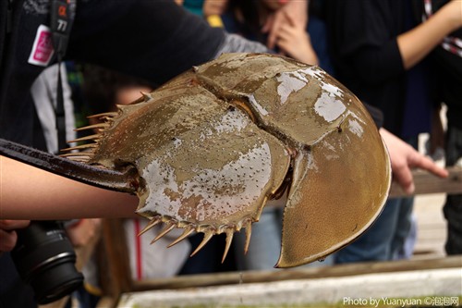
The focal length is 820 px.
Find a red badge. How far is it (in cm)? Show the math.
Location: (42, 47)
Opposite edges: (39, 65), (45, 26)
Size in the image = sqrt((45 - 39)^2 + (65 - 26)^2) = 39 px
Physical size: about 5.5 cm
Distance from the camera = focal length * physical size / size in the image = 820 * 5.5 / 39 = 115.6 cm
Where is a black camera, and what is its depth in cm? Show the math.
Location: (46, 261)
Opposite edges: (31, 221), (60, 298)
Size in the image = sqrt((60 - 31)^2 + (298 - 221)^2) = 82 px
Physical size: about 11.1 cm
Distance from the camera = focal length * physical size / size in the image = 820 * 11.1 / 82 = 111.0 cm
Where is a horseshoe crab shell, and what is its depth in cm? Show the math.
Location: (250, 154)
Opposite edges: (67, 154), (389, 170)
Size in the image = sqrt((389 - 67)^2 + (170 - 154)^2) = 322 px
Physical size: about 33.7 cm
Distance from the camera = focal length * physical size / size in the image = 820 * 33.7 / 322 = 85.8 cm
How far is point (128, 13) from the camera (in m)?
1.208
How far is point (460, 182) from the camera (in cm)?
163.0
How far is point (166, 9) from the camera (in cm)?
123.3
